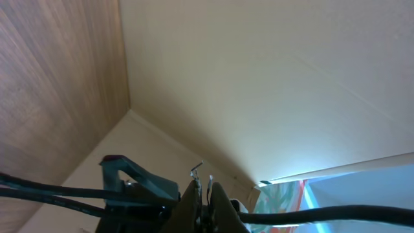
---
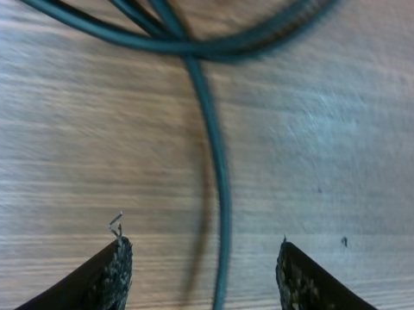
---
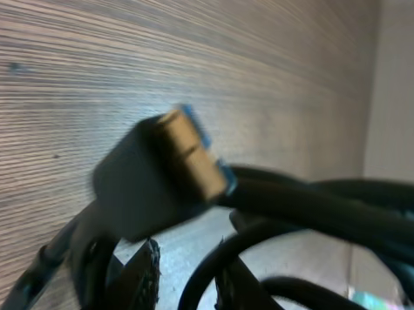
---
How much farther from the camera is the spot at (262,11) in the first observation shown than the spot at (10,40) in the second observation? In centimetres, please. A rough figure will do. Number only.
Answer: 27
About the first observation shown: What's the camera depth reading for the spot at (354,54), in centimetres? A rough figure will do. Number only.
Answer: 35
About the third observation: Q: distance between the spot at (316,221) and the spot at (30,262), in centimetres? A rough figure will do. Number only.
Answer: 15
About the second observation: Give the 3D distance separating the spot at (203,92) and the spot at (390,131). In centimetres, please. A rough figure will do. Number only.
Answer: 10
